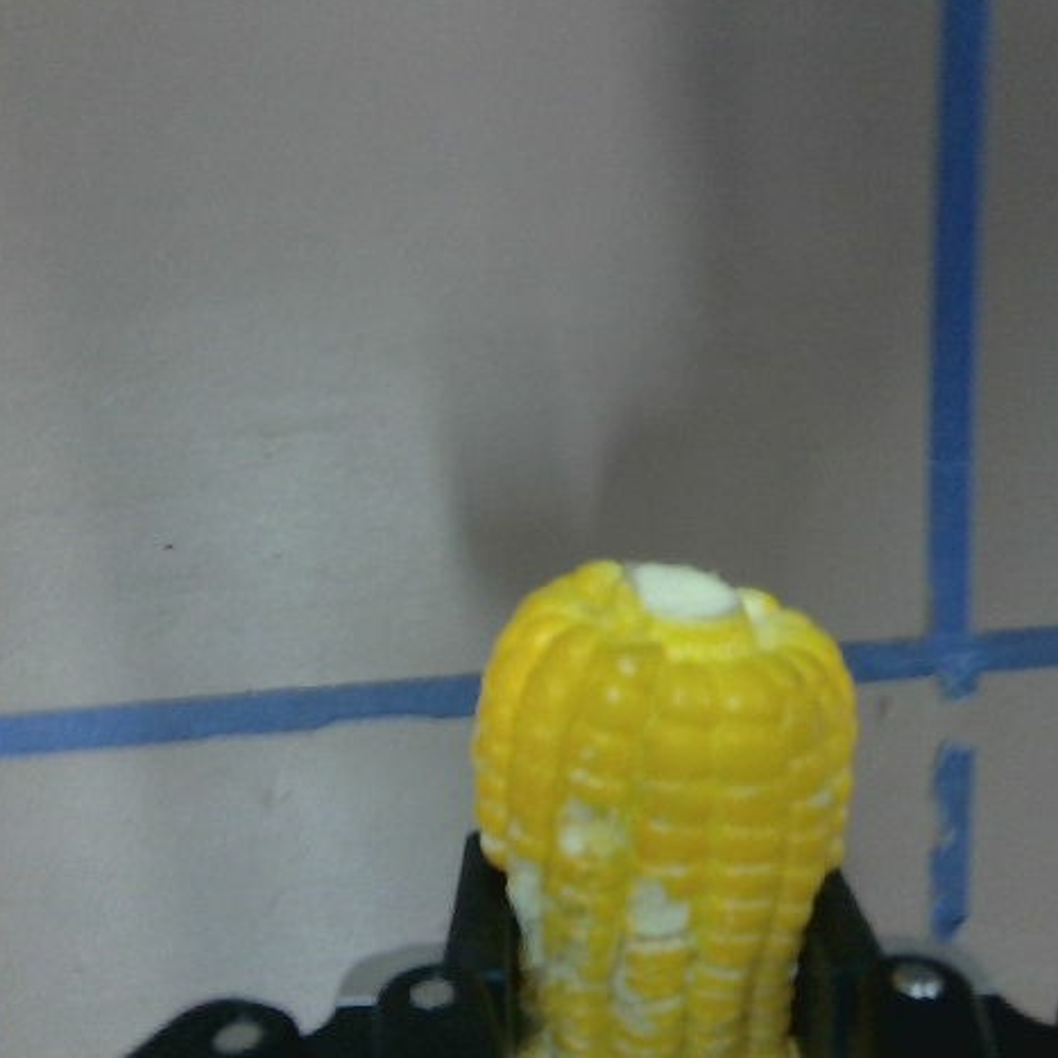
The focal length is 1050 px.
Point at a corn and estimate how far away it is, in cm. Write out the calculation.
Pixel: (667, 730)
Edges: (476, 809), (846, 809)
Span in the image = 846 - 476 = 370 px
Actual span ≈ 4.9 cm
Depth = focal length × actual span / span in the image = 1050 × 4.9 / 370 = 13.9 cm
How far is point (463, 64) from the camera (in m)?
0.212
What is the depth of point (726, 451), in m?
0.230
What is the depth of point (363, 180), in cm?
21.6
